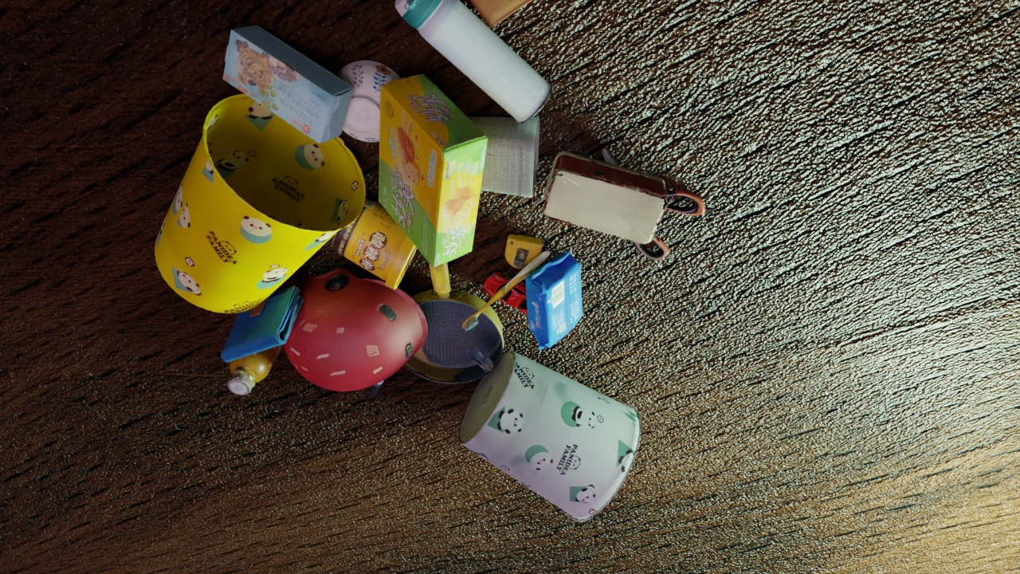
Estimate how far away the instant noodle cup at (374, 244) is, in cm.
111.8
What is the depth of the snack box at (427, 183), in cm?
99.4
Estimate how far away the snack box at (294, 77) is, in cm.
97.0
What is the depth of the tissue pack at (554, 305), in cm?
118.2
